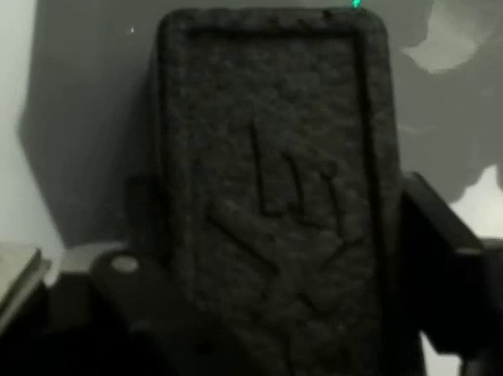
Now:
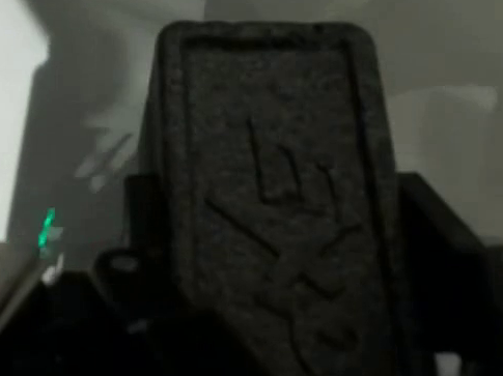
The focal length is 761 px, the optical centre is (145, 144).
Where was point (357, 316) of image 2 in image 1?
moved
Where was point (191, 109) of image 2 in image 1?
moved
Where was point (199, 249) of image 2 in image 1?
moved
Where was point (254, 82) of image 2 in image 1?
moved
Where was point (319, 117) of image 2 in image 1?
moved
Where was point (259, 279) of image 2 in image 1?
moved
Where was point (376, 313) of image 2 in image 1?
moved
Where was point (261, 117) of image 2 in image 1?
moved
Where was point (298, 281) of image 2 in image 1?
moved
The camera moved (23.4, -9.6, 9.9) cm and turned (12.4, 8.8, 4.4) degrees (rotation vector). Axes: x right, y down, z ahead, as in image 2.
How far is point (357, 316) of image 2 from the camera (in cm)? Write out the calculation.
Match in image 1: it moved, so can't triangulate
Estimated depth ~ 13.8 cm
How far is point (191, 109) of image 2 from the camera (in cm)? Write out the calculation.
Match in image 1: it moved, so can't triangulate
Estimated depth ~ 15.6 cm
